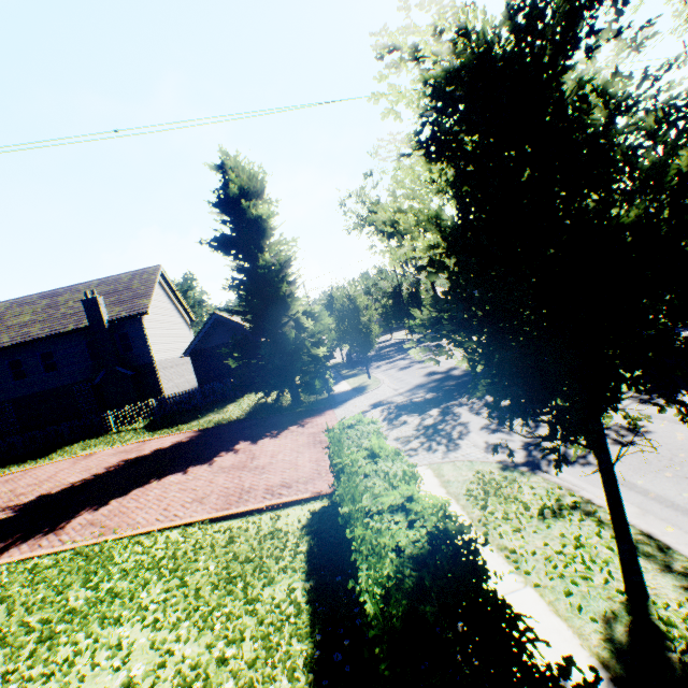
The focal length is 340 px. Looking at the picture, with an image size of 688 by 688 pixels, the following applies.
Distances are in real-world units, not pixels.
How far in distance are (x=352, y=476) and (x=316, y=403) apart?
48.6 ft

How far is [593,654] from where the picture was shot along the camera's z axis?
3.59m

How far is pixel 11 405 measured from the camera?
23109mm

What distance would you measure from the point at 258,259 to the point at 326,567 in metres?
15.6

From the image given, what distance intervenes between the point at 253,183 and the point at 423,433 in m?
15.4

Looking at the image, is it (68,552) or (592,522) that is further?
(68,552)

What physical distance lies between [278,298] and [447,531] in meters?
15.7

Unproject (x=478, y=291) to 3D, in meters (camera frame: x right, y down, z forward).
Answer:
(1.33, -0.51, 3.39)

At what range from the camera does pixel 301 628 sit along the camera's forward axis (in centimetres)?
471

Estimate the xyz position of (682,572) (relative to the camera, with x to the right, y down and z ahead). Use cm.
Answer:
(413, 279, 421)

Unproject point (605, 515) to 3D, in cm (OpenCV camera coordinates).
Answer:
(415, 272, 545)

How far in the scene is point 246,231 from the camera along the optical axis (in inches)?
703

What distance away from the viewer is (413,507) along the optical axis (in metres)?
4.29

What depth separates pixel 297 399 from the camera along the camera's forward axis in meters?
20.0

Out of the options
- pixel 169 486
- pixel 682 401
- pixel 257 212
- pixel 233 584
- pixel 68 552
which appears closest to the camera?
pixel 682 401

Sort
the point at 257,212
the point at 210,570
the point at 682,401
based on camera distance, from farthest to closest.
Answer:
1. the point at 257,212
2. the point at 210,570
3. the point at 682,401

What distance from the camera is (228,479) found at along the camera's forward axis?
1048 centimetres

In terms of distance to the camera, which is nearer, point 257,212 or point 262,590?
point 262,590

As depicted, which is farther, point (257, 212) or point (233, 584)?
point (257, 212)

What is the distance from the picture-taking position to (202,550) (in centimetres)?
691

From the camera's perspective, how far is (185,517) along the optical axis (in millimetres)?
8484

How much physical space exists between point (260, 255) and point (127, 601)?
14.5m

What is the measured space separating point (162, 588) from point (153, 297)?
23430mm
